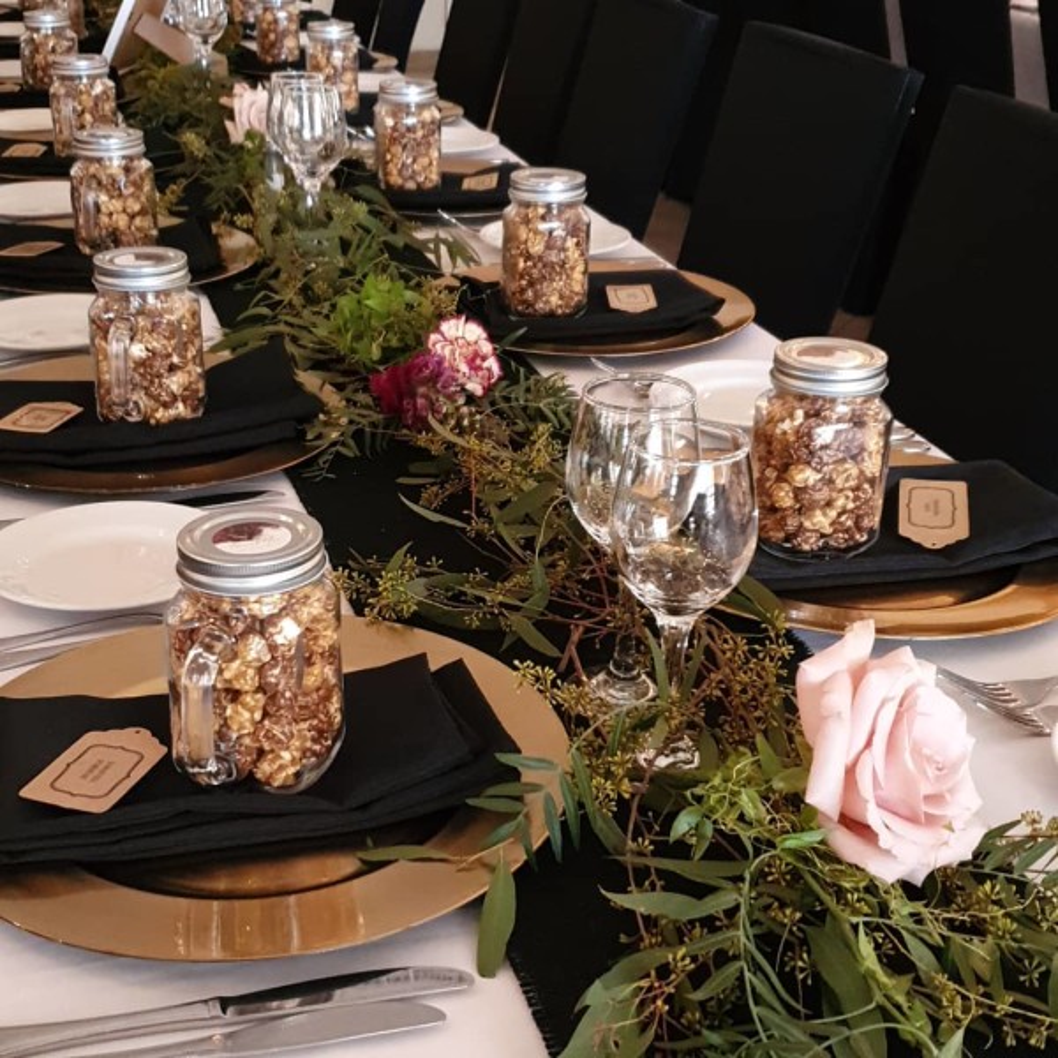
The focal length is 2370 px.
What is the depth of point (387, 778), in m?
1.272
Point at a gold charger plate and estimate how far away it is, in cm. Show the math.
Location: (674, 341)
Opposite edges: (466, 270), (755, 312)
Size in pixels = sqrt((755 - 466)^2 + (312 - 270)^2) = 292 px
Real size: about 24.3 cm
Depth = focal length * real size / size in pixels = 2370 * 24.3 / 292 = 197.2 cm
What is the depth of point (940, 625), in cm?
145.4
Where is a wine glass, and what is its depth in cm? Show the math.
Location: (598, 482)
Opposite edges: (612, 704), (619, 372)
Size in pixels = sqrt((619 - 612)^2 + (704 - 372)^2) = 332 px
Real size: about 19.6 cm
Depth = focal length * real size / size in pixels = 2370 * 19.6 / 332 = 139.9 cm
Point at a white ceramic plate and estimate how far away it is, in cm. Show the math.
Location: (596, 244)
Opposite edges: (478, 233), (630, 237)
Size in pixels = sqrt((630 - 478)^2 + (237 - 233)^2) = 152 px
Real size: about 14.6 cm
Depth = focal length * real size / size in pixels = 2370 * 14.6 / 152 = 227.6 cm
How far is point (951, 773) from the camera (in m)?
1.162
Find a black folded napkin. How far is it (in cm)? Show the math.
Location: (600, 311)
Opposite edges: (466, 311), (722, 302)
Size in pixels = sqrt((722 - 466)^2 + (311 - 302)^2) = 256 px
Real size: about 20.9 cm
Depth = focal length * real size / size in pixels = 2370 * 20.9 / 256 = 193.5 cm
